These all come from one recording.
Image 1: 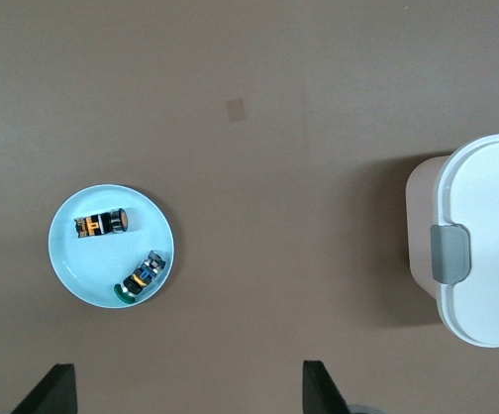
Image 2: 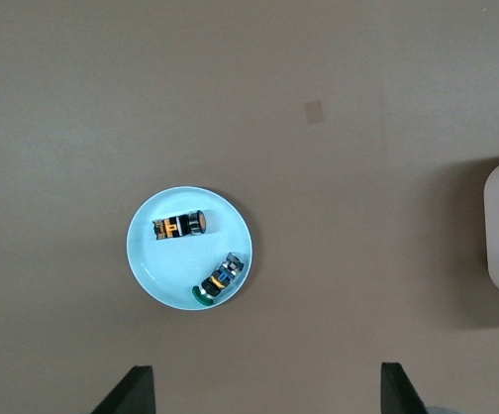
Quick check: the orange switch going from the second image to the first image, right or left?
left

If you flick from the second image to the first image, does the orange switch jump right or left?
left

